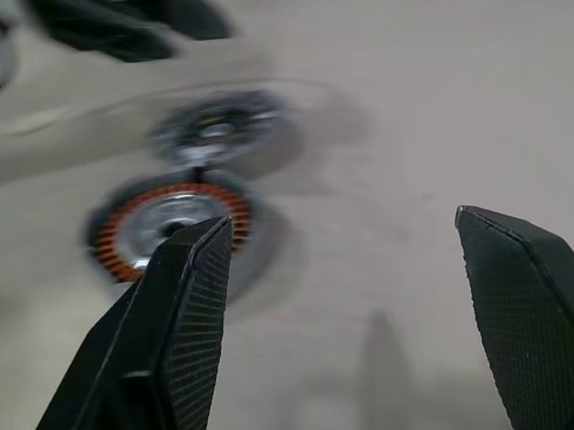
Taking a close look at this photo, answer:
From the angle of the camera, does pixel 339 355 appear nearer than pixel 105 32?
Yes

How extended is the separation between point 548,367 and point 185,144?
10.86 inches

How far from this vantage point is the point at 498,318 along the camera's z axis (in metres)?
0.082

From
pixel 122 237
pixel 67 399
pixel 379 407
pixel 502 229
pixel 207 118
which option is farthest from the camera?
pixel 207 118

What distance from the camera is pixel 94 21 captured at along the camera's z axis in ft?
0.894

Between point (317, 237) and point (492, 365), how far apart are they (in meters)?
0.170

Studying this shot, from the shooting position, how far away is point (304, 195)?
0.279 metres

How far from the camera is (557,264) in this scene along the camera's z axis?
0.226 ft

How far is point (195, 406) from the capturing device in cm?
7.3

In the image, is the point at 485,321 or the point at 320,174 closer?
the point at 485,321

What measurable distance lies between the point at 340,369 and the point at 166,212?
134 mm

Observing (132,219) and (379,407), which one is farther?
(132,219)

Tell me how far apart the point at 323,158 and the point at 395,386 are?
0.165 meters

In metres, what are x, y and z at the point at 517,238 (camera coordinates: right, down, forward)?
(0.039, 0.004, 0.076)

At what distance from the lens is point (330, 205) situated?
27.1 cm

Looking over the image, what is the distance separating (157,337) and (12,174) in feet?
1.015

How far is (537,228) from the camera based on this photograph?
0.078 meters

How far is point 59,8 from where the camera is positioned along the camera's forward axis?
26.7 cm

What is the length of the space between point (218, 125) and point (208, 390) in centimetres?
26.1

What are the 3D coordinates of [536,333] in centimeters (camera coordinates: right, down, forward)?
(3.8, 1.8, 6.9)

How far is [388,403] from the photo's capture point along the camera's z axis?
0.179 m

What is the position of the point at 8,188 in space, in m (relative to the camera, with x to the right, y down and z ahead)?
(-0.183, -0.018, 0.306)

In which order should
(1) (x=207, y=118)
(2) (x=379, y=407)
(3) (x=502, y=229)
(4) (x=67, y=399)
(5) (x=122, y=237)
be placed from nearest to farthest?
(4) (x=67, y=399) → (3) (x=502, y=229) → (2) (x=379, y=407) → (5) (x=122, y=237) → (1) (x=207, y=118)
